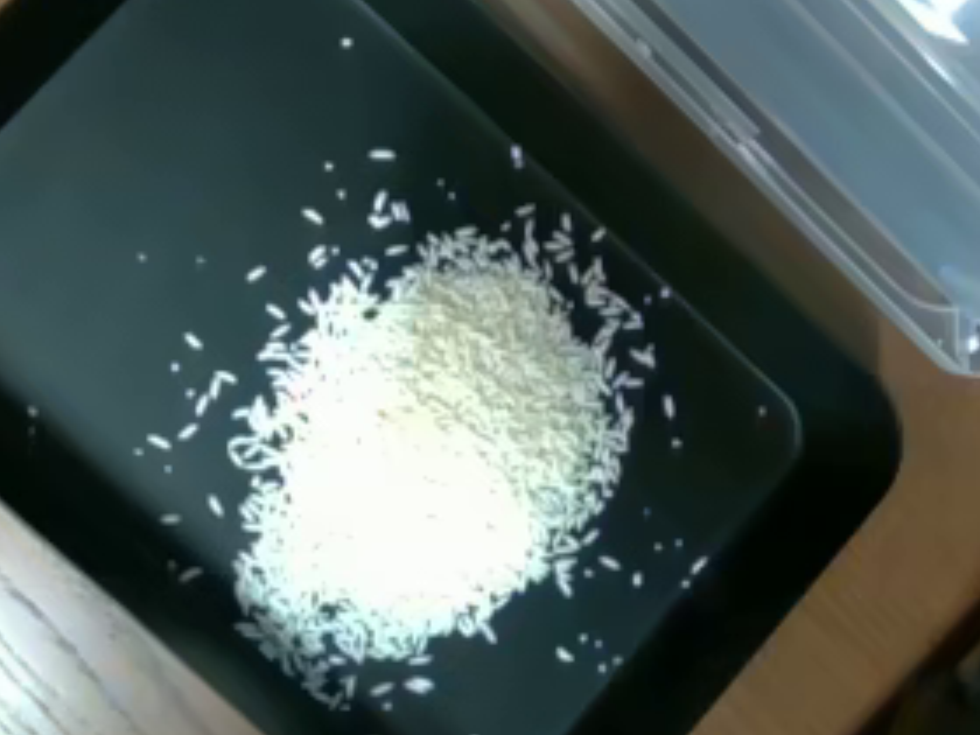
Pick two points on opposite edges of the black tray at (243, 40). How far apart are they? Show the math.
Real size ≈ 20.3 cm
Edges: (130, 608), (576, 101)
Apparent size = √((576 − 130)² + (608 − 101)²) = 675 px
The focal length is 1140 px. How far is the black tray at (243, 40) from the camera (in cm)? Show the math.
Depth = focal length × real size ÷ apparent size = 1140 × 20.3 ÷ 675 = 34.3 cm
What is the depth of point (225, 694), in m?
0.330
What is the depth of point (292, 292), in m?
0.346
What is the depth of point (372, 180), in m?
0.350
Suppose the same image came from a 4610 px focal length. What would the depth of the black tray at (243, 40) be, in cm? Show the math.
Depth = focal length × real size ÷ apparent size = 4610 × 20.3 ÷ 675 = 138.6 cm
